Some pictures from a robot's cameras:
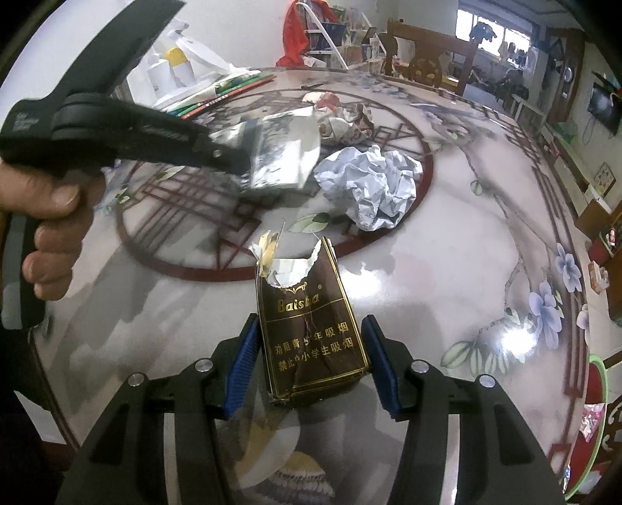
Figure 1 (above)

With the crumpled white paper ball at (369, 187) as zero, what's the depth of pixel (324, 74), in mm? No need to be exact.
328 mm
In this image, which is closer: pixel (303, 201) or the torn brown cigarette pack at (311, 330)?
the torn brown cigarette pack at (311, 330)
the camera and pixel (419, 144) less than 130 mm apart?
no
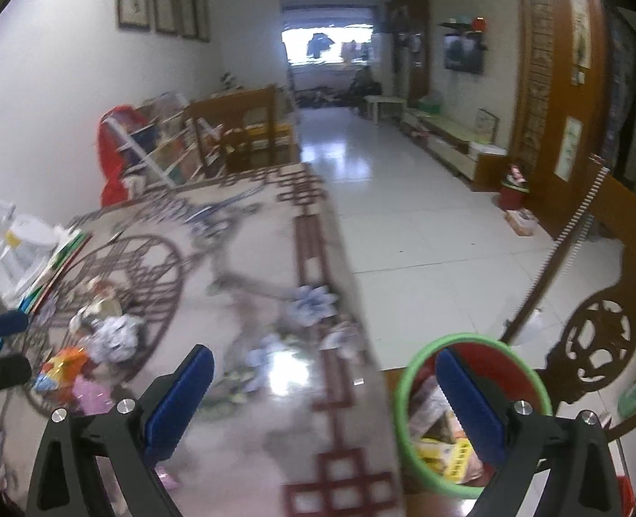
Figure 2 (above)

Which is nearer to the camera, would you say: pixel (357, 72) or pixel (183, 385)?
pixel (183, 385)
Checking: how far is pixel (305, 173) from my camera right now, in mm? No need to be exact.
660 mm
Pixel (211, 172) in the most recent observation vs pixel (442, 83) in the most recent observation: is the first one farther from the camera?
no
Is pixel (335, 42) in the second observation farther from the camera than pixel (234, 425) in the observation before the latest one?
yes
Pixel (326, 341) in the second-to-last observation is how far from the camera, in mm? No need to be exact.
101 mm
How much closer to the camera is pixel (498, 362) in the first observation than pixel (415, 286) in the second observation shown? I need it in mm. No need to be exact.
1237 mm
